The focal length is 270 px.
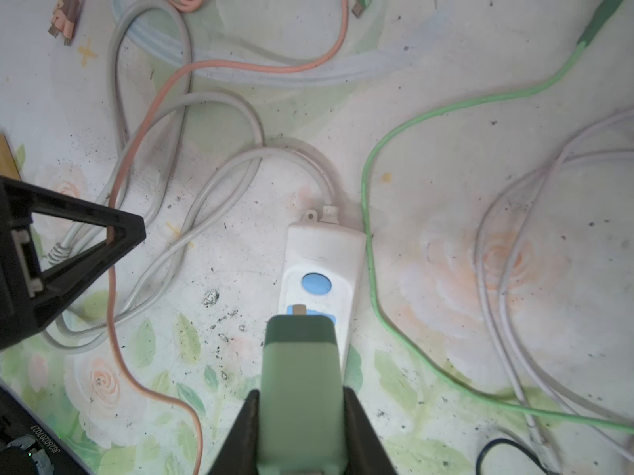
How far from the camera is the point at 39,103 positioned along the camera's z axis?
260 mm

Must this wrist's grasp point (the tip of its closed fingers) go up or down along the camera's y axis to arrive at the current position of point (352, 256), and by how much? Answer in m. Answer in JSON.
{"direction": "up", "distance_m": 0.043}

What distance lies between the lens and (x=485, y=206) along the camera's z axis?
0.586ft

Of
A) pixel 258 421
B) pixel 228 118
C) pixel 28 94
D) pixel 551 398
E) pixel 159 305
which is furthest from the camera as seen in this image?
pixel 28 94

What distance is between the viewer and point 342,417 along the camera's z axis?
0.250ft

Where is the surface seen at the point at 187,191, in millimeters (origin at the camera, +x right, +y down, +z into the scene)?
(-113, -37, 226)

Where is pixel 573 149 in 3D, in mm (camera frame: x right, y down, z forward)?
(150, -48, 169)

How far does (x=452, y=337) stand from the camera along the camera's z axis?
18.5 cm

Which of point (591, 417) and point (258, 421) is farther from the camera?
point (591, 417)

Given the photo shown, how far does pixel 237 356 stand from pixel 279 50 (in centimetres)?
23.0

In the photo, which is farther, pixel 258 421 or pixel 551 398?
pixel 551 398

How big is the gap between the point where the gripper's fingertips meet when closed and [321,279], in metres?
0.089

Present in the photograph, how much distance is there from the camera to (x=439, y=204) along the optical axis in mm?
184

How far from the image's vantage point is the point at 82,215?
0.128 m

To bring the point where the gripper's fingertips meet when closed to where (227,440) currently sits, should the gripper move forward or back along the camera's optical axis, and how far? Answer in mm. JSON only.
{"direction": "back", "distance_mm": 27}

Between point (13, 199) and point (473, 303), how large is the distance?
0.809ft

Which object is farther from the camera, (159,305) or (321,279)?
(159,305)

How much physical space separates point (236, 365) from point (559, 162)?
26.0 centimetres

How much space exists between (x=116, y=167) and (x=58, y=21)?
0.451ft

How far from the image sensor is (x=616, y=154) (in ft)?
0.532

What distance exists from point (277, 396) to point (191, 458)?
244mm

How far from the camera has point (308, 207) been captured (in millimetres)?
204

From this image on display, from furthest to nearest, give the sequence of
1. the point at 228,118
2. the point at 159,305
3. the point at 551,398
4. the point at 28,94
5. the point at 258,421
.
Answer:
the point at 28,94 → the point at 159,305 → the point at 228,118 → the point at 551,398 → the point at 258,421

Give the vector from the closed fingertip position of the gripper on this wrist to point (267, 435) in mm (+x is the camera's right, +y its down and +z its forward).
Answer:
(-7, -4, -21)

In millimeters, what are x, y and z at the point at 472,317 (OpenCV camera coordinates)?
(103, 51, 182)

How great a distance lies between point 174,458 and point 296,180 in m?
0.273

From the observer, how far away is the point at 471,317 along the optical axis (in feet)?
0.597
